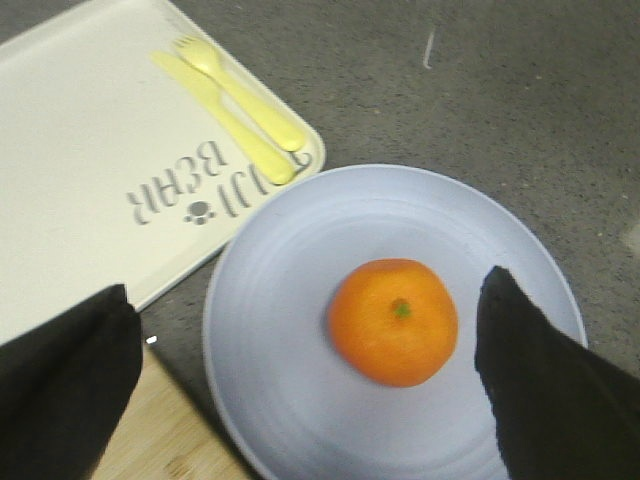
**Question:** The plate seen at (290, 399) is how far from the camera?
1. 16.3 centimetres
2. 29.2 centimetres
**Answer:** 2.

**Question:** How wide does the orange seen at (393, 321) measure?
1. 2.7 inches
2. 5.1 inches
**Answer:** 1.

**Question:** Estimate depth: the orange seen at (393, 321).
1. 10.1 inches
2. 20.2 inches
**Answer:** 1.

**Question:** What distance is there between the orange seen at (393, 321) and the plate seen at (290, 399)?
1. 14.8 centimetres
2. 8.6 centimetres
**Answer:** 2.

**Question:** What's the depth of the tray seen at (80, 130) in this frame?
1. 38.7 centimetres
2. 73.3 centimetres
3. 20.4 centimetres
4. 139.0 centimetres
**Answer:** 1.

